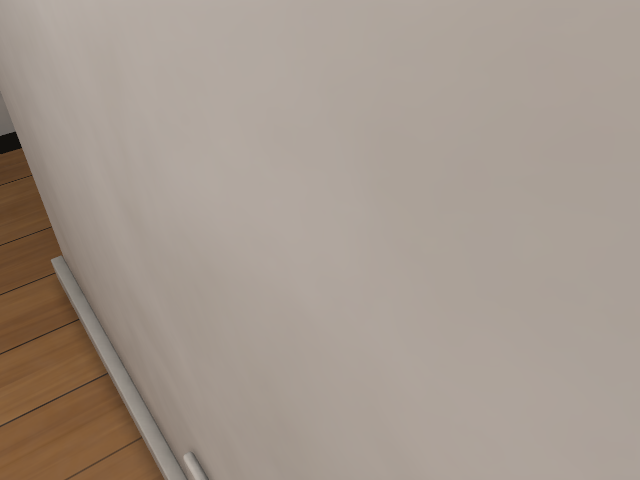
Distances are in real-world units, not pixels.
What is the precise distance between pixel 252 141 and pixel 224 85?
37 millimetres

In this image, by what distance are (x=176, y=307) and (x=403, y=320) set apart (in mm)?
481

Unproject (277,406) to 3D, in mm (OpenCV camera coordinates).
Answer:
(-37, 146, 510)

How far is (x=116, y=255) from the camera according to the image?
0.94 m

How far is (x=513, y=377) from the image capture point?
0.23m

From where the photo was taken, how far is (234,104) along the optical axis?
341mm

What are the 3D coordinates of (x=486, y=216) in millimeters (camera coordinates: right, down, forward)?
(58, -8, 204)

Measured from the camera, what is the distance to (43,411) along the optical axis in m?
1.56

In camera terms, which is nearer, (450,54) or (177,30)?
(450,54)

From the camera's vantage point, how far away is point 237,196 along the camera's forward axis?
0.40m

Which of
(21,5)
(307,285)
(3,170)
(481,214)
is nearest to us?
(481,214)

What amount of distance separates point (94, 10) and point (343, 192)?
35.6cm

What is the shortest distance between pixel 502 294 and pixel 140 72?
14.33 inches

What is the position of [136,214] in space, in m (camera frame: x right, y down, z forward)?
(-0.218, -0.030, 0.689)

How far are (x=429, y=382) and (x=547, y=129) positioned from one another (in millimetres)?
150

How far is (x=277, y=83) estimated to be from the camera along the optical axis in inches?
11.40

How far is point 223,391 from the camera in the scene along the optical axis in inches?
26.36

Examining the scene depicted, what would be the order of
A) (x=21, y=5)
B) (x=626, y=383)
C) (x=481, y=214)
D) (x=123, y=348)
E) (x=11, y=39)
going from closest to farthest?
(x=626, y=383) < (x=481, y=214) < (x=21, y=5) < (x=11, y=39) < (x=123, y=348)

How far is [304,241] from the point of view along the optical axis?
334 millimetres

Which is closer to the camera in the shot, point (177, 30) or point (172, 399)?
point (177, 30)

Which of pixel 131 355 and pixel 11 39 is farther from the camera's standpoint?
pixel 131 355

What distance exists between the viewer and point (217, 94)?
14.02 inches

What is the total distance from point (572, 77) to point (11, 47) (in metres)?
1.09
